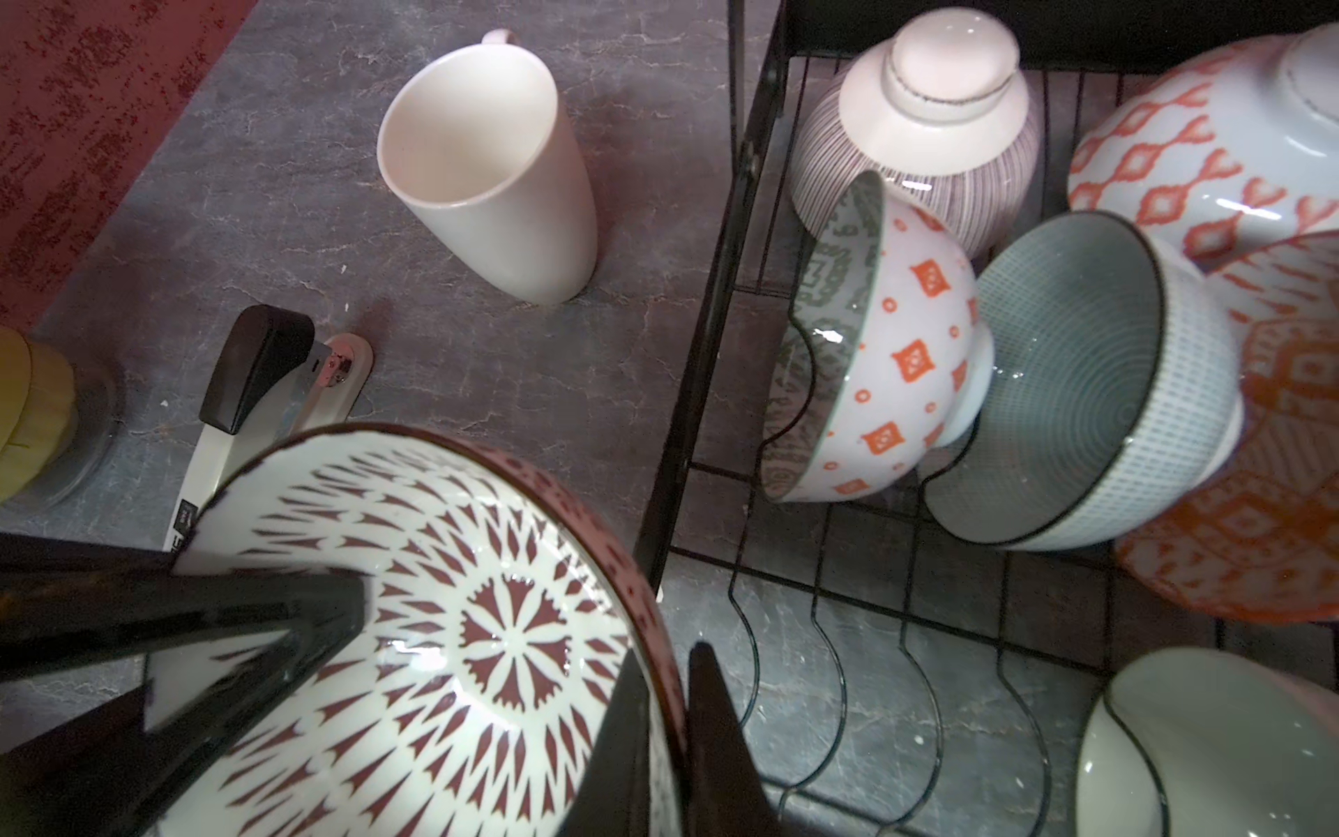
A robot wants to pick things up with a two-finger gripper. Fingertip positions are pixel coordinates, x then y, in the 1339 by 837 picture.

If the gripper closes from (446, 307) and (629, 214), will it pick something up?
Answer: No

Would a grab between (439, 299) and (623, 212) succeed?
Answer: No

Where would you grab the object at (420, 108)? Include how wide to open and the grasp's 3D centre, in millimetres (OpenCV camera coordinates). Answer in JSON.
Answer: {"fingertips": [[419, 231], [577, 122]], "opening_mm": 90, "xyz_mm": [-78, -103, 225]}

